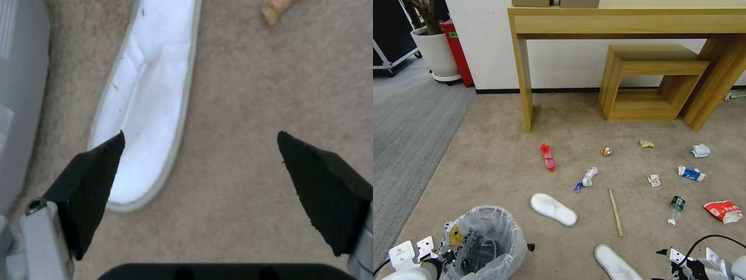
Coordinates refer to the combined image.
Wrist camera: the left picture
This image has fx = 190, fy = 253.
In the real scene, the white slipper at (148, 97) and the point at (81, 69) are separated by 12.2 cm, point to point.
Measured from the camera, the white slipper at (148, 97) is 24.0 cm away.
The z-distance from the camera to the point at (251, 170) is 24.9 cm.
As the crow flies, the point at (286, 26) to the point at (187, 140) is 18.0 cm.
